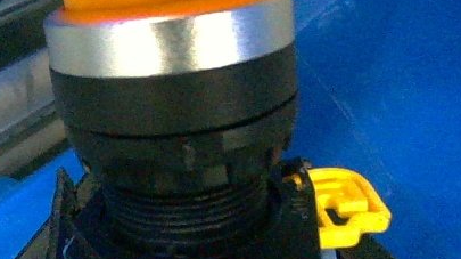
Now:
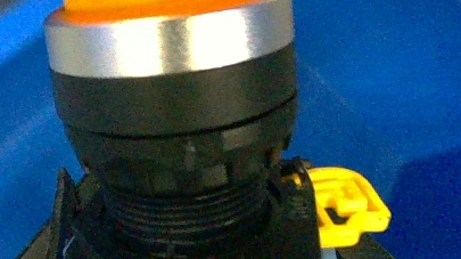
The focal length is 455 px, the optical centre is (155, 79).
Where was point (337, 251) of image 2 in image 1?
on the gripper
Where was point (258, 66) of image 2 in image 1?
on the gripper
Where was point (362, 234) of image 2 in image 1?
on the gripper
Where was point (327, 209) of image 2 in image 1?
on the gripper
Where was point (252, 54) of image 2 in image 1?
moved
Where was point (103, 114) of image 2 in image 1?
on the gripper
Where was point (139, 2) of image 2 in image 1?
moved
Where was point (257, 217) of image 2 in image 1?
on the gripper
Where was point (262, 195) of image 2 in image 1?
on the gripper
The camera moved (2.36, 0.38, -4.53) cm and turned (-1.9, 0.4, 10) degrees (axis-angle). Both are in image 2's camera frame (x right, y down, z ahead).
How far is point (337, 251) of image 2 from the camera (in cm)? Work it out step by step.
Match in image 1: it moves with the camera, so can't triangulate
Depth ≈ 7.3 cm
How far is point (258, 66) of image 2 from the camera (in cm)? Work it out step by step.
Match in image 1: it moves with the camera, so can't triangulate
Depth ≈ 6.2 cm
